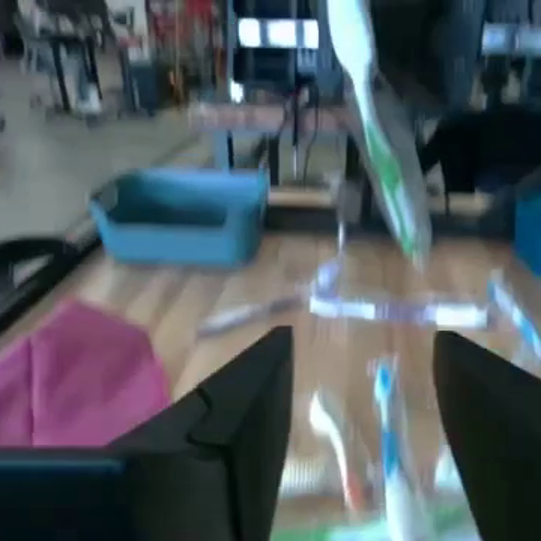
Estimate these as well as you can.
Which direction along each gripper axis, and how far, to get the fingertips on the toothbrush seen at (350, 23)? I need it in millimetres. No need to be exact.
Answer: left 0 / up 81 / forward 93
